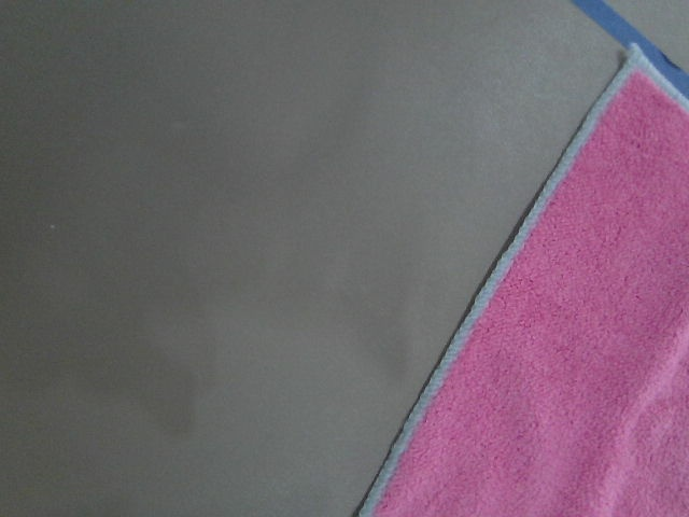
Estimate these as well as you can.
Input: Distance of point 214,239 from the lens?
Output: I'd estimate 19.1 cm.
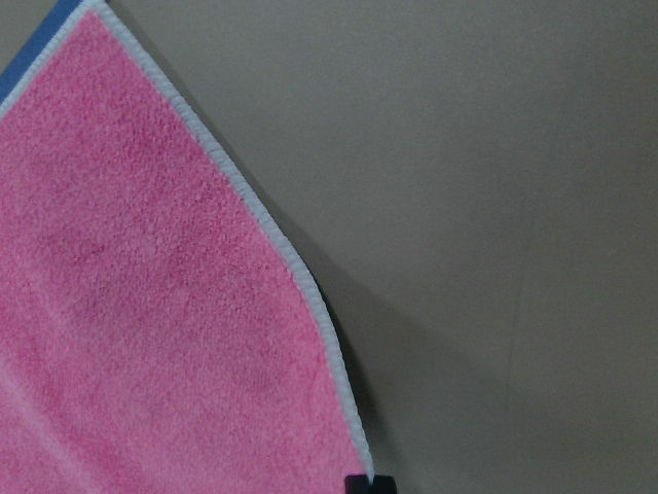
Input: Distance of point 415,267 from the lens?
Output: I'd estimate 18.5 cm.
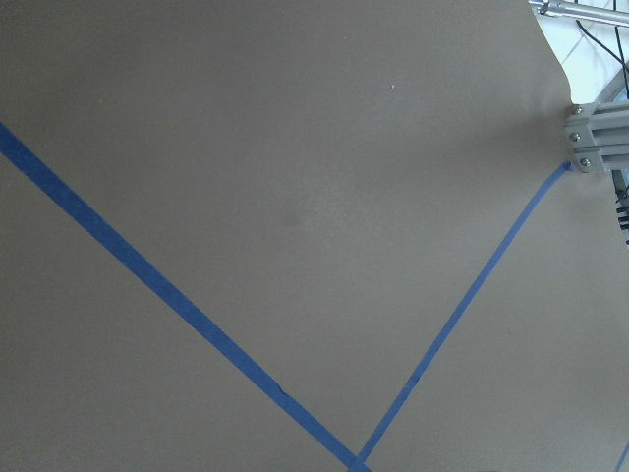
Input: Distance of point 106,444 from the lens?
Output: I'd estimate 25.9 cm.
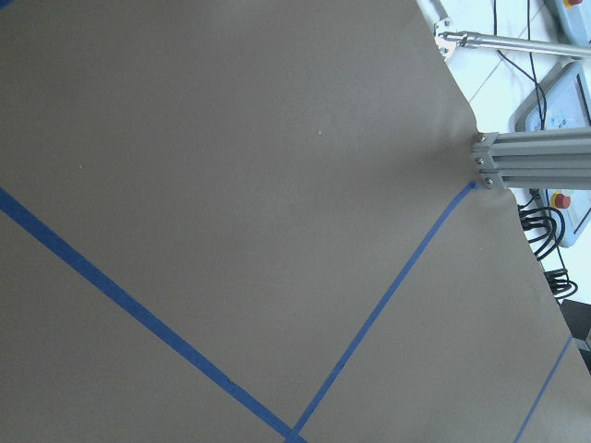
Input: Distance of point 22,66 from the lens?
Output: I'd estimate 27.0 cm.
